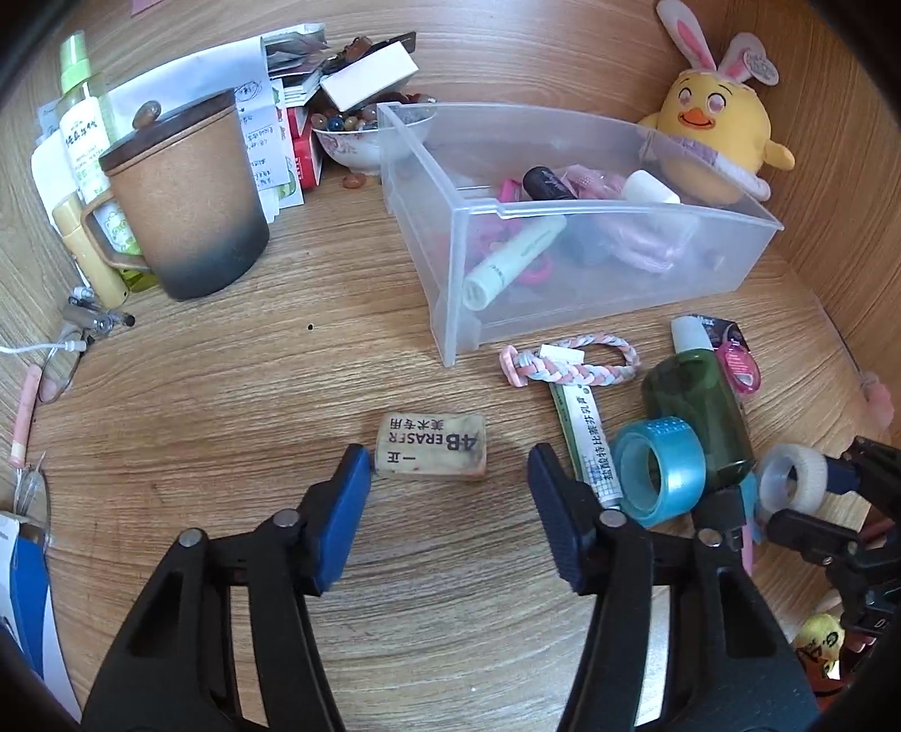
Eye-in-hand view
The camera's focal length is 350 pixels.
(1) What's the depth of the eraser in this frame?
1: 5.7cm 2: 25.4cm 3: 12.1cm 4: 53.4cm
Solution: 3
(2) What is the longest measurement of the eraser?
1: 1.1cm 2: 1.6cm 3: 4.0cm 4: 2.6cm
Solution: 3
